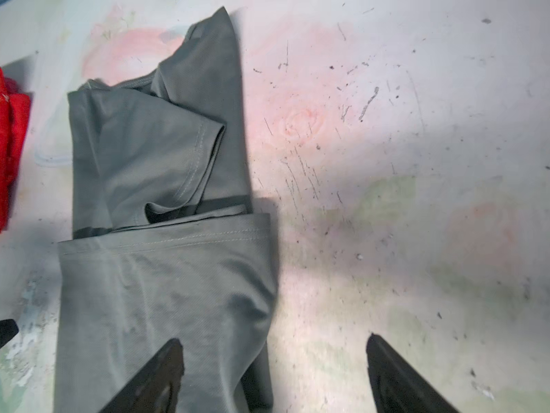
> camera to the spot at [169, 23] distance pls
Answer in centimeters. Return JSON.
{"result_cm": 27.3}
> Work out whether the spot at [85, 302] or the spot at [188, 258] is the more distant one. Return JSON.
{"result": "spot at [85, 302]"}
> What depth does the camera see the spot at [329, 120] at, in centimeters? Return JSON.
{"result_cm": 19.6}
